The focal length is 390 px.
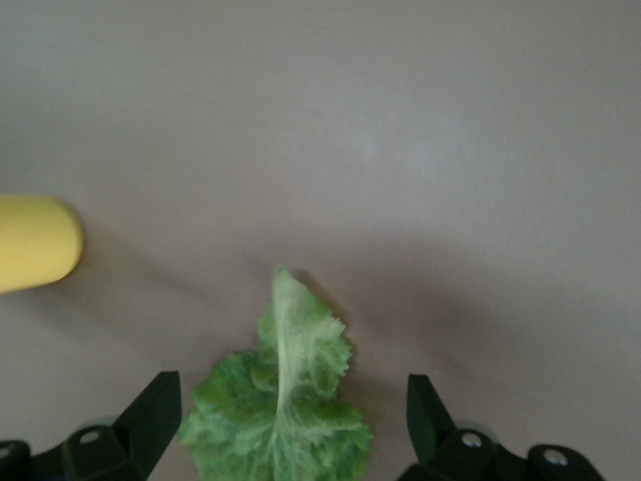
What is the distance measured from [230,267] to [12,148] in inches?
7.44

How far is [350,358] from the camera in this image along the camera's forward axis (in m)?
0.234

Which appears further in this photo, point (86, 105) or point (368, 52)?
point (86, 105)

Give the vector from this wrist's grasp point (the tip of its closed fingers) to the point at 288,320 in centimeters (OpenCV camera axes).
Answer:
(-0.8, -1.7, 5.1)

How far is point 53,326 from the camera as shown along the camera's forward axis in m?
0.281

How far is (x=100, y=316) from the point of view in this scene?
27.1 centimetres

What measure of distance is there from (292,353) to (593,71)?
0.215 meters

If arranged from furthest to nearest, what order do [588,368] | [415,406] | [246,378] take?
[246,378] > [588,368] > [415,406]

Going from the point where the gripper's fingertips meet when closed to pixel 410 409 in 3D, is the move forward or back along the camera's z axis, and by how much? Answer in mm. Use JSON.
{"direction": "back", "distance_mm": 21}

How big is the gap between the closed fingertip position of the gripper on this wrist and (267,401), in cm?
8.4

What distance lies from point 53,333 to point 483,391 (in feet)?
0.969

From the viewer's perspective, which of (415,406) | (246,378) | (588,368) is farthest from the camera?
(246,378)

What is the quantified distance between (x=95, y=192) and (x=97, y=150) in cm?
2.9

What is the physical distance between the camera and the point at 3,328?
292 millimetres

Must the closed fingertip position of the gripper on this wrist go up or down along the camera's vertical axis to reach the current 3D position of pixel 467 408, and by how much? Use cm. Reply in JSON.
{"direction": "down", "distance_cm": 3.5}

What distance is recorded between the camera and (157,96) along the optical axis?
9.82 inches

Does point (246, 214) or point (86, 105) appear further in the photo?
point (86, 105)

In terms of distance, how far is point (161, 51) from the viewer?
247 millimetres

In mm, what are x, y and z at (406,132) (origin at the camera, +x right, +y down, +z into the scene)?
(46, -61, 217)

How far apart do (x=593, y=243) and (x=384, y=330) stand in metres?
0.120

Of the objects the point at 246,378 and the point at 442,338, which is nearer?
the point at 442,338

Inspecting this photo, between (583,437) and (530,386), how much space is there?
0.037 meters

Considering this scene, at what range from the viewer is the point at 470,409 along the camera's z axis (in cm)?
21.9

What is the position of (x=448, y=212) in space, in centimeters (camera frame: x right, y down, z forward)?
(6.9, -1.6, 21.5)

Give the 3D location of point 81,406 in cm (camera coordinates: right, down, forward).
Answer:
(-17.6, 12.0, 28.0)

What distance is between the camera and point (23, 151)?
27.6 cm

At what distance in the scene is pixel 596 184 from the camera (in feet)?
0.647
